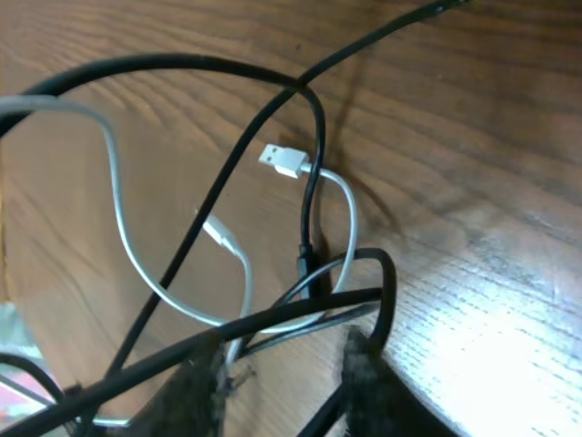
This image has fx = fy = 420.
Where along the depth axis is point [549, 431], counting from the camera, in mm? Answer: 160mm
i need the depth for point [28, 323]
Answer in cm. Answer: 69.7cm
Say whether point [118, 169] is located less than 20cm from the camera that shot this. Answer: nope
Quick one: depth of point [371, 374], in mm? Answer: 72mm
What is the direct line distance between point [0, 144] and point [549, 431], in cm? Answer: 81.0cm
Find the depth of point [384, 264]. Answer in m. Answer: 0.193m
